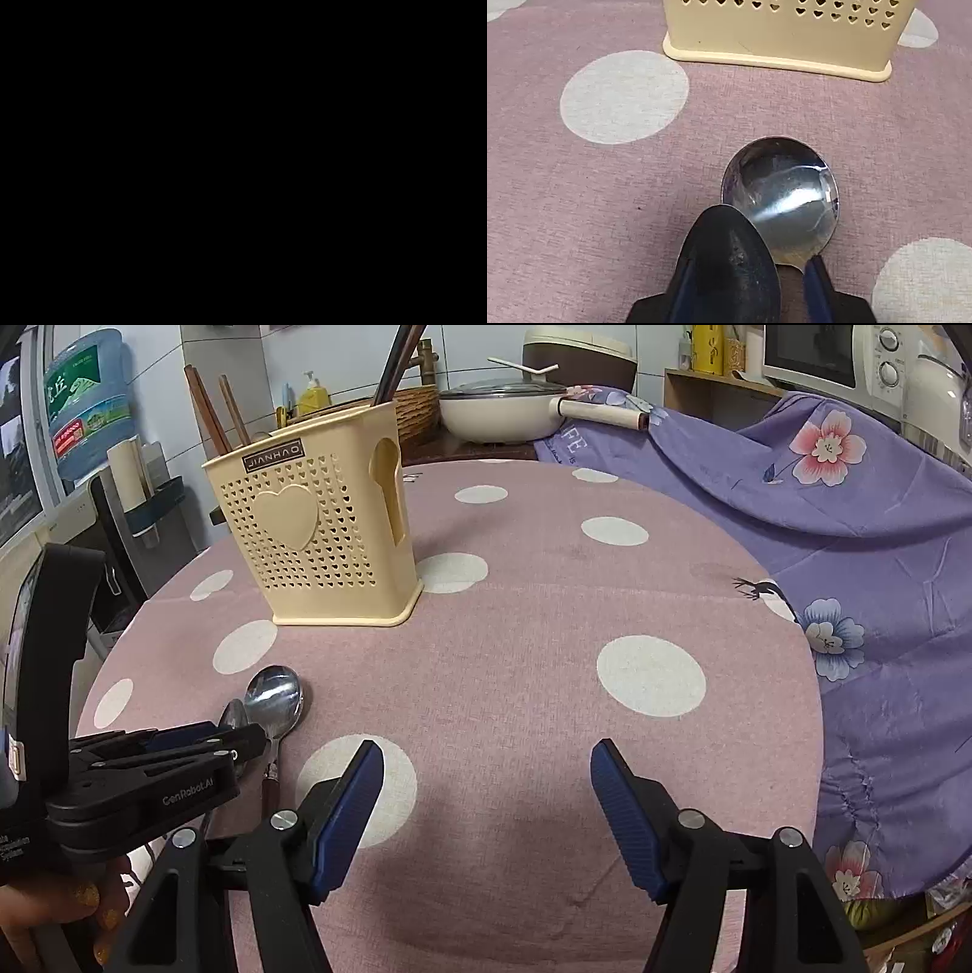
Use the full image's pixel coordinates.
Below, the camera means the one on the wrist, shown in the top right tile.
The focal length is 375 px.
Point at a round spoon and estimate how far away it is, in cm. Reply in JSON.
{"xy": [784, 199], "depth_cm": 13.3}
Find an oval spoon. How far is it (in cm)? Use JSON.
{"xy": [736, 284], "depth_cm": 11.6}
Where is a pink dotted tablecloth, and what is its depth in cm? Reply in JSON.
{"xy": [510, 187], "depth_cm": 14.9}
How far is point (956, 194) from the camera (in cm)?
16.5
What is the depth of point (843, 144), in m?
0.176
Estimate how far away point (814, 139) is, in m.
0.177
